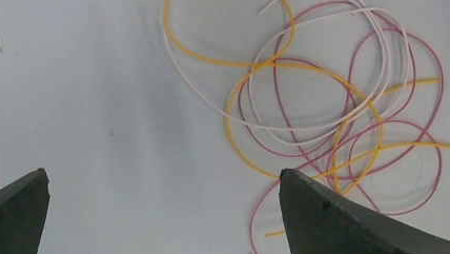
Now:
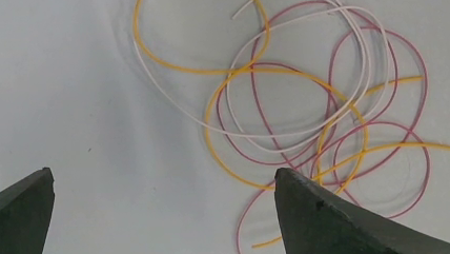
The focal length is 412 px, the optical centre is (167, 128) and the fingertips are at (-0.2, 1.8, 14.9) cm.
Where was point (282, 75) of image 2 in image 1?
[303, 71]
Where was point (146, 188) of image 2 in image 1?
[164, 174]
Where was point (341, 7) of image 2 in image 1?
[364, 9]
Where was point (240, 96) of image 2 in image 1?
[261, 89]
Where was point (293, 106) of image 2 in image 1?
[313, 102]
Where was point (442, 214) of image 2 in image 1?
out of view
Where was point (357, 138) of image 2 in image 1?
[372, 135]
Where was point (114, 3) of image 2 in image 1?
out of view
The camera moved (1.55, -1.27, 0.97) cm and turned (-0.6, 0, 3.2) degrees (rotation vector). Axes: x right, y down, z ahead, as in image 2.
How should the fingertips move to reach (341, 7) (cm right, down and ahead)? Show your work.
Same point in image 1: (364, 9)
Lens distortion: small, but the shift is too small to rely on once the turn is undone
Estimated depth ≈ 25.4 cm
Right of the camera = (x - centre x) · depth / focal length = (341 - 167) · 25.4 / 412 = 10.7 cm
Down from the camera = (y - centre y) · depth / focal length = (7 - 128) · 25.4 / 412 = -7.5 cm
From the fingertips = (right, down, depth) - fingertips = (10.7, -7.5, 25.4) - (-0.2, 1.8, 14.9) = (10.9, -9.3, 10.5) cm
Between the fingers? no
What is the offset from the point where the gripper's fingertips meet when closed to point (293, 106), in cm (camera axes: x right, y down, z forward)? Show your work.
Same point in image 1: (313, 102)
Lens distortion: small
Corrected for the turn = (313, 102) rotated by (0.6, 0, -3.2) degrees = (311, 90)
Shift in x = 311 - 293 = 18 px
Pixels from centre = 311 - 167 = 144 px
Depth = (focal length · move right - pixels from centre · move ahead) / shift = (412 · 1.55 - 144 · 0.97) / 18 = (638.6 - 139.68) / 18 = 498.92 / 18 = 27.7 cm
Right of the camera = (x - centre x) · depth / focal length = (293 - 167) · 27.7 / 412 = 8.5 cm
Down from the camera = (y - centre y) · depth / focal length = (106 - 128) · 27.7 / 412 = -1.5 cm
From the fingertips = (right, down, depth) - fingertips = (8.5, -1.5, 27.7) - (-0.2, 1.8, 14.9) = (8.7, -3.3, 12.8) cm
Between the fingers? no
